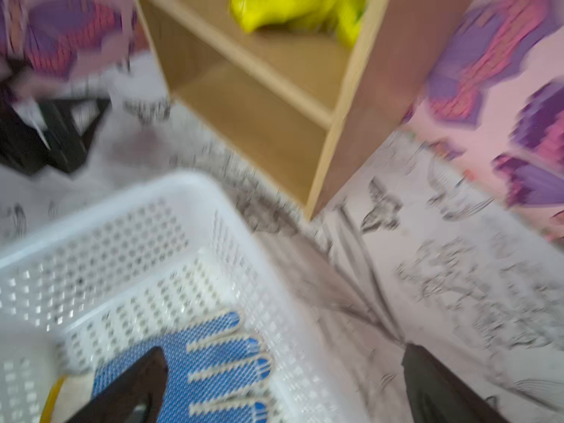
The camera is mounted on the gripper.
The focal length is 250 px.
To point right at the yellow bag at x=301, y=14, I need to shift 0.01 m right and 0.14 m up.
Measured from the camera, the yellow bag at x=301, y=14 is 0.23 m away.
